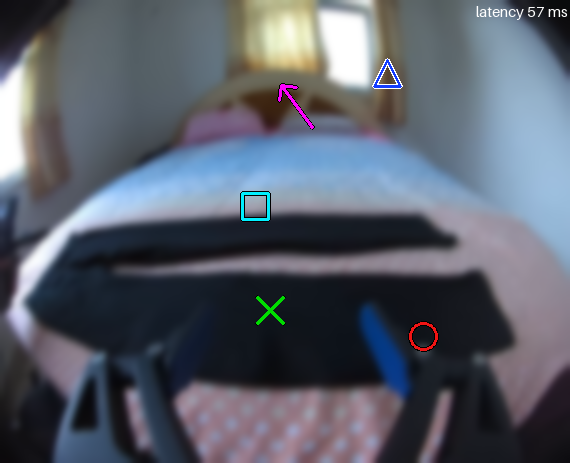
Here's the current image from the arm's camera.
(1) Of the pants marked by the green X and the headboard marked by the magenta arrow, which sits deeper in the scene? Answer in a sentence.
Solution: It would be the headboard.
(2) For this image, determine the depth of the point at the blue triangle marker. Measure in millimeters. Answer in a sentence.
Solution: The point at the blue triangle marker sits about 1241 mm away.
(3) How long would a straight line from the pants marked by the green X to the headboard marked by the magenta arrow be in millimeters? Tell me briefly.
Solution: Roughly 1808 mm in a straight line.
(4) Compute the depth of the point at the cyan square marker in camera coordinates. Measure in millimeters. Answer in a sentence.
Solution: That's 435 mm.
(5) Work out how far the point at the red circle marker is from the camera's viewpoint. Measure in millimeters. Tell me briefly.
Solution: 169 mm from the camera.
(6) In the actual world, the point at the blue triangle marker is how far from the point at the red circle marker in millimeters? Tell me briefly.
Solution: ~1966 mm
